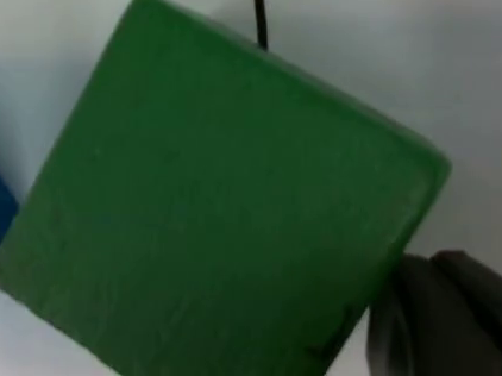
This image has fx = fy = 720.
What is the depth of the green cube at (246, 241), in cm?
9.5
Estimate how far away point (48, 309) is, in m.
0.100
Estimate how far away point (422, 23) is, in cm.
14.4
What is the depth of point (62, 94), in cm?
16.7
